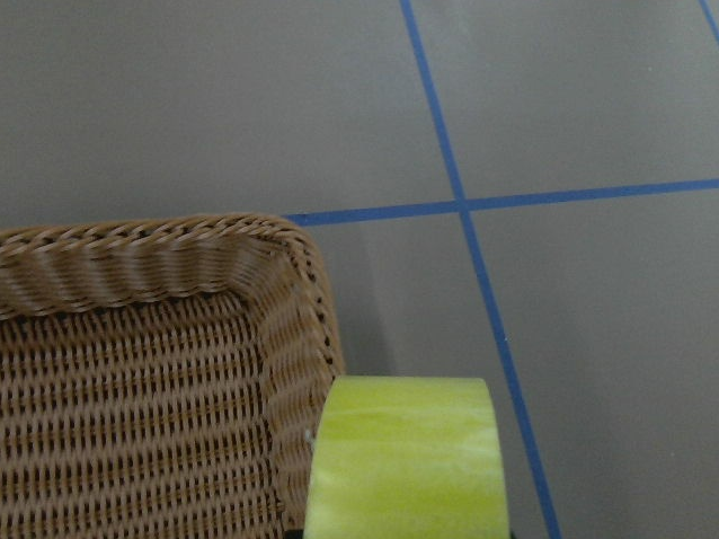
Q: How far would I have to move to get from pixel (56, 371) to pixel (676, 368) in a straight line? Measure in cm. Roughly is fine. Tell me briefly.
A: Around 44 centimeters.
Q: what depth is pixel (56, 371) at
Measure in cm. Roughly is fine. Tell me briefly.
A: Somewhere near 29 centimeters.
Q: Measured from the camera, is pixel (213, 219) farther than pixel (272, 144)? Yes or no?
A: no
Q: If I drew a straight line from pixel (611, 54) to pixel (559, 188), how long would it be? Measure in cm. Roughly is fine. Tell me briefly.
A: Just about 16 centimeters.
